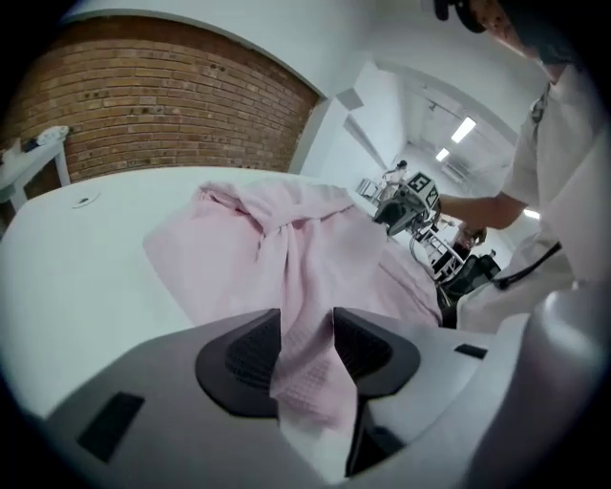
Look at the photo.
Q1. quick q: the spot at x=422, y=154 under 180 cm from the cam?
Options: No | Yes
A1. No

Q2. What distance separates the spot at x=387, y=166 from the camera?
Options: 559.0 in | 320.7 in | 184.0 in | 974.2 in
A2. 184.0 in

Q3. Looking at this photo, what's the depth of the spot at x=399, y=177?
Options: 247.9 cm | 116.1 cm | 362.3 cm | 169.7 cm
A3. 362.3 cm

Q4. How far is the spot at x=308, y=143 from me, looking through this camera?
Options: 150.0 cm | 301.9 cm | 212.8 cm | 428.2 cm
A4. 150.0 cm

